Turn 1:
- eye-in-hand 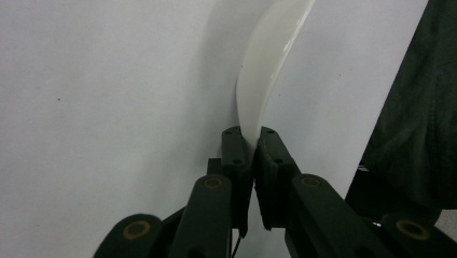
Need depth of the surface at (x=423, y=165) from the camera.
0.219 metres
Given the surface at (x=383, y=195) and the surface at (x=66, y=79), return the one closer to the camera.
the surface at (x=66, y=79)
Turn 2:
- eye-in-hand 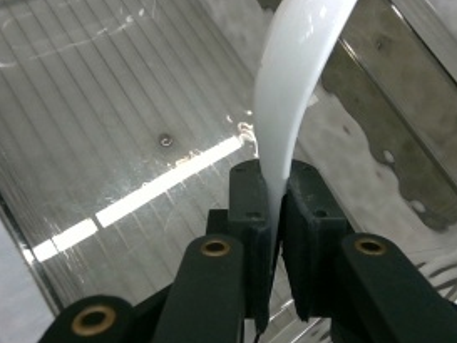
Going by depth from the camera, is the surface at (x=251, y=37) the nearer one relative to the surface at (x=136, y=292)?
no
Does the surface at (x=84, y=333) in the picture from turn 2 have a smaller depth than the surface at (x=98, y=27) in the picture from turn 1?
yes
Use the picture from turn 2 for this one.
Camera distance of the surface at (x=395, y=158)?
0.172 metres
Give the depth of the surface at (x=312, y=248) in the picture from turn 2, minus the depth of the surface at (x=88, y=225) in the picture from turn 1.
-0.028 metres
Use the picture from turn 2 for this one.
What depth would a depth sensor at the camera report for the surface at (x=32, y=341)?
0.164 metres
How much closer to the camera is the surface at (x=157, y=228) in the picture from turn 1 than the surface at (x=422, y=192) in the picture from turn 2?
0.115 metres
